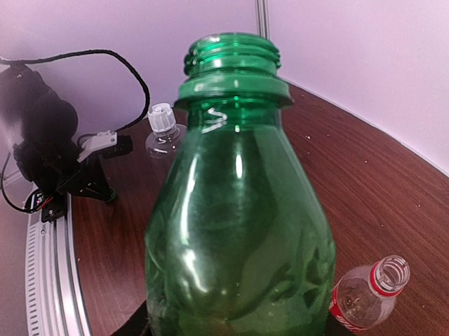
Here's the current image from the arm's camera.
Question: wrist view, fingers at the uncapped green bottle located at (235, 232), up or down?
[A] up
[B] down
Answer: [A]

